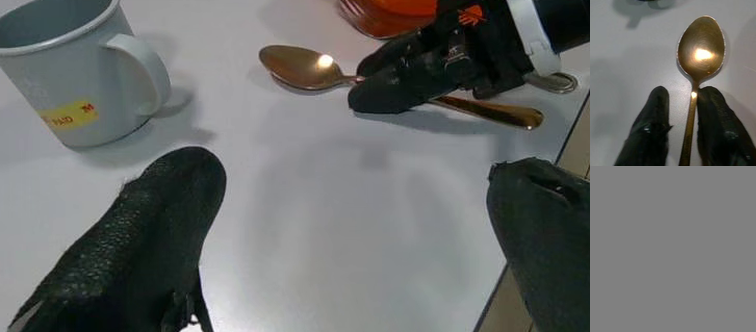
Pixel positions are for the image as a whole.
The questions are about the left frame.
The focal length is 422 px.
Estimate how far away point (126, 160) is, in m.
0.261
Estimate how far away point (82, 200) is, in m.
0.243
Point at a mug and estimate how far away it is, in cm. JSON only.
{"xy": [61, 63], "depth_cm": 21.5}
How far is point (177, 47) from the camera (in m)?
0.347
